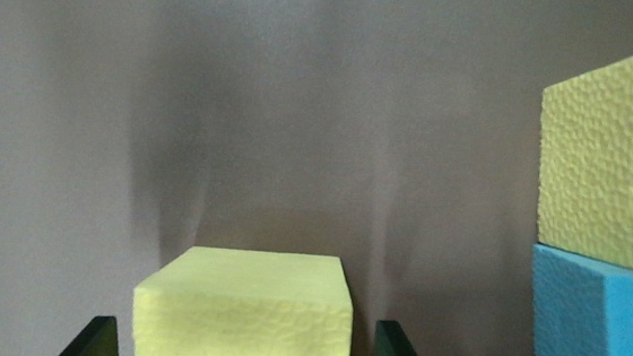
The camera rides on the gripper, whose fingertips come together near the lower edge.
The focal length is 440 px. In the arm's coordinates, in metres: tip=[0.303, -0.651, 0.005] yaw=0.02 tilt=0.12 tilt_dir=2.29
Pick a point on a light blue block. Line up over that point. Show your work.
Light blue block: at (582, 341)
Spot straight below the gripper: (247, 342)
Error right in the picture ≈ 0.105 m
Error up in the picture ≈ 0.011 m
Picture right, in the arm's axes = (cos(yaw), sin(yaw)) = (cos(0.02), sin(0.02)) = (1.000, 0.020)
Picture up, in the arm's axes = (-sin(yaw), cos(yaw)) = (-0.020, 1.000)
Move = error right · picture right + error up · picture up = 0.105 · (1.000, 0.020) + 0.011 · (-0.020, 1.000) = (0.105, 0.013) m
Goal = tip + move = (0.303, -0.651) + (0.105, 0.013) = (0.408, -0.638) m
Distance to move = √(0.105² + 0.013²) = 0.106 m
Lined up before the move (within 0.02 m)? 0.106 ≥ 0.02, so no
